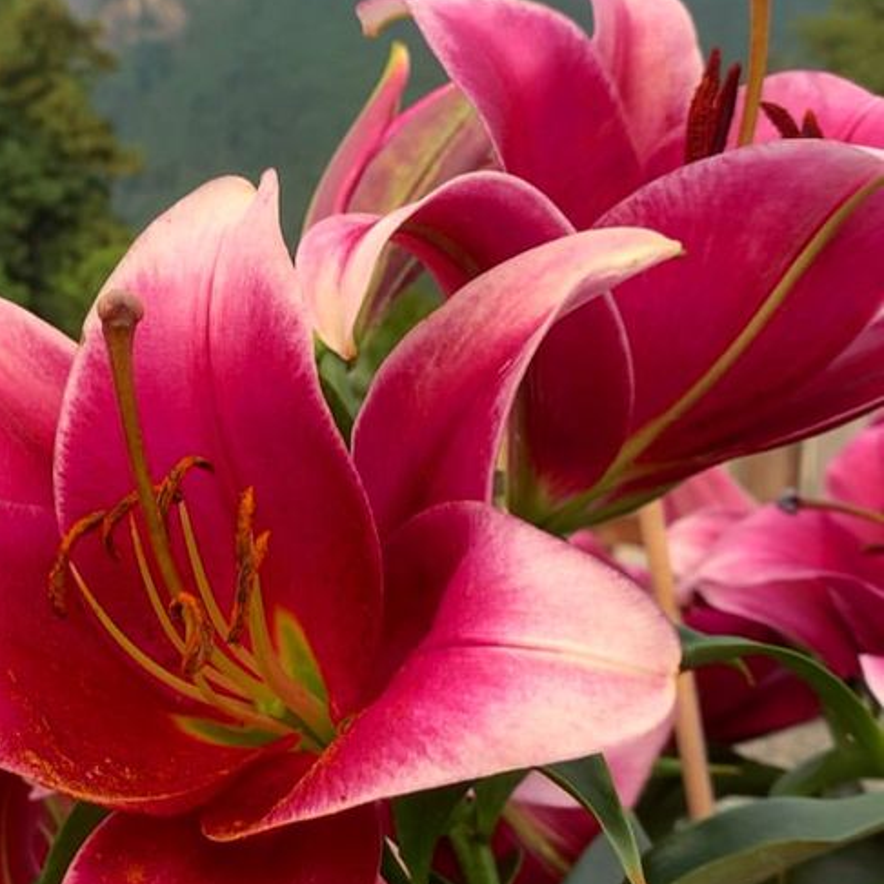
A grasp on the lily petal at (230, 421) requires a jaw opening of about 49mm.
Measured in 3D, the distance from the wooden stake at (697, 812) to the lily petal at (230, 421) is 203mm.
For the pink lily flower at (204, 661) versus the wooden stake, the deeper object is the wooden stake.
